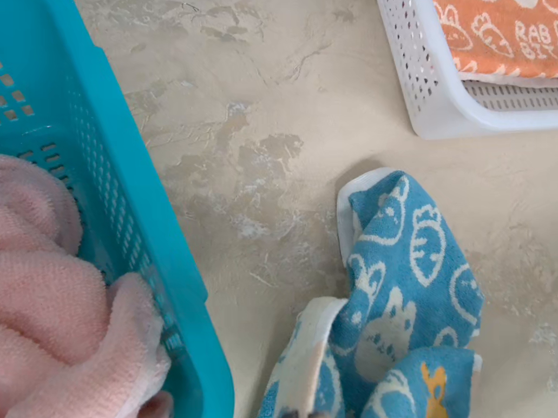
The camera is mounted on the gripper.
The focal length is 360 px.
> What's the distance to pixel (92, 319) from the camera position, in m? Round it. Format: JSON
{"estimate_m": 0.18}
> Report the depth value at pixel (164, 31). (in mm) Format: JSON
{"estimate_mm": 327}
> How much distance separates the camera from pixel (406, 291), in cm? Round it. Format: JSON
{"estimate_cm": 28}
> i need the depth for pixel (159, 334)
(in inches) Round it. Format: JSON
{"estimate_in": 7}
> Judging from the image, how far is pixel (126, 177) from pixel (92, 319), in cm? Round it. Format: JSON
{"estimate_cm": 7}
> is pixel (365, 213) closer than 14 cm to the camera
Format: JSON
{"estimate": false}
